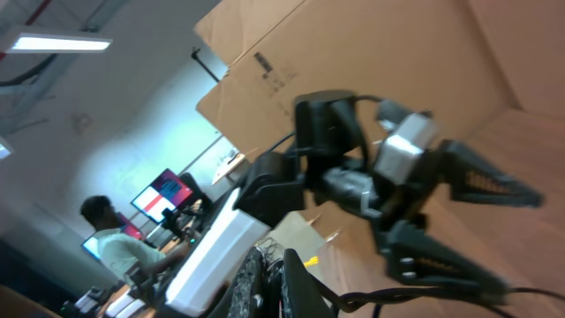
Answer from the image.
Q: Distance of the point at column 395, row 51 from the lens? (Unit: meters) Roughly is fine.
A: 0.87 m
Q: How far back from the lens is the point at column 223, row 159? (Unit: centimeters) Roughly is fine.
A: 378 cm
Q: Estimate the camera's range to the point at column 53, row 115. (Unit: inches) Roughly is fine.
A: 137 in
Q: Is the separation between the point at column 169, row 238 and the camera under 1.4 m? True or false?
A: false
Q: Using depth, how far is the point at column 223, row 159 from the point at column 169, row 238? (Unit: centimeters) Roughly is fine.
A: 142 cm
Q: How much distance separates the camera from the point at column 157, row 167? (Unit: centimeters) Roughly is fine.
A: 374 cm
